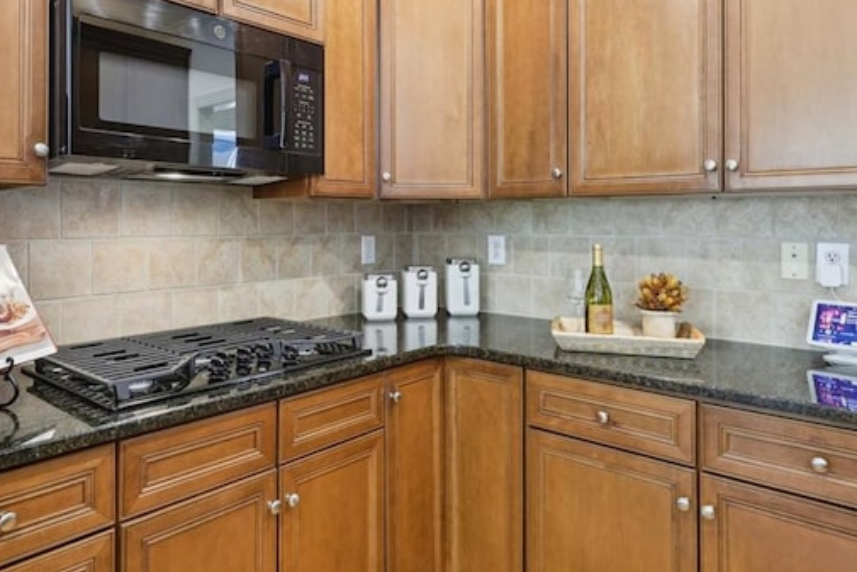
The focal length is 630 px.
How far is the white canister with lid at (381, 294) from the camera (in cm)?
246.3
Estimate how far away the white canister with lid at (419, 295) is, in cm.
253.7
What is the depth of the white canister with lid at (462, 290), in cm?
259.0
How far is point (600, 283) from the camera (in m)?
2.027
